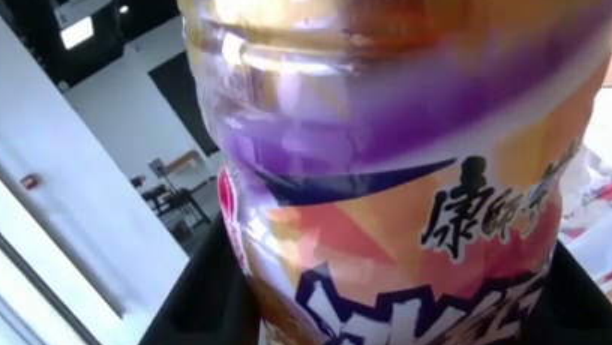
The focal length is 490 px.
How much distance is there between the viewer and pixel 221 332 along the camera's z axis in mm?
80

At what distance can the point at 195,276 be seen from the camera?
0.091 metres

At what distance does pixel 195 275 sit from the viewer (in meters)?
0.091

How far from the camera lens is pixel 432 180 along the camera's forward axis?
0.063 m

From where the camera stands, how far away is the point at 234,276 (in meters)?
0.091

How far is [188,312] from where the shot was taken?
0.085 metres
